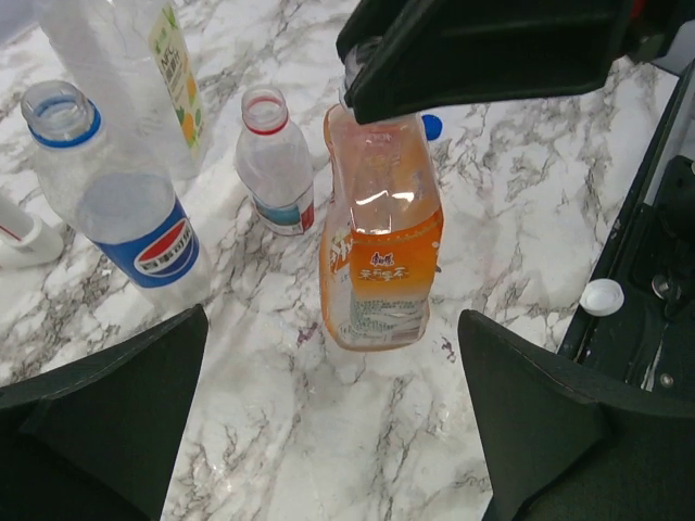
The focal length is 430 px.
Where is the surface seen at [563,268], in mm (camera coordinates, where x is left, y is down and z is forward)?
(-224, 3, 447)

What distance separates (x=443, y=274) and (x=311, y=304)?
0.137 m

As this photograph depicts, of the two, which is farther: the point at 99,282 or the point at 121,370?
the point at 99,282

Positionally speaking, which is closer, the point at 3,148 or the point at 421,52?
the point at 421,52

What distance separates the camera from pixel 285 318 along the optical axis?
1.310ft

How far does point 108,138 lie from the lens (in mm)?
214

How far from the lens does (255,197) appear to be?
0.353 metres

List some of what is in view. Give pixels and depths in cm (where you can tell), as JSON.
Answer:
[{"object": "blue cap", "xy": [432, 128]}, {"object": "pepsi bottle", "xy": [130, 207], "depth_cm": 24.6}]

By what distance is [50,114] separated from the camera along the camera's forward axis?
0.198m

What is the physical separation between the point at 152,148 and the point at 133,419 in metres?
0.365

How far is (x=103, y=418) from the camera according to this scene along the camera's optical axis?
8.7cm

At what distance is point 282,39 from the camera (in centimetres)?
54.4

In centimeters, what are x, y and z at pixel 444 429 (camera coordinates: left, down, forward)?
(-8.2, 14.4, 37.2)

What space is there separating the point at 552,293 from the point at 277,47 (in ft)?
1.448

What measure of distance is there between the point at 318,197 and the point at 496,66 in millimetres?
328

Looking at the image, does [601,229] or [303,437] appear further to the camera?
[601,229]

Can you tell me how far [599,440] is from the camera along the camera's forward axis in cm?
6.7

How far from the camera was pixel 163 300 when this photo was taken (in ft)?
1.190
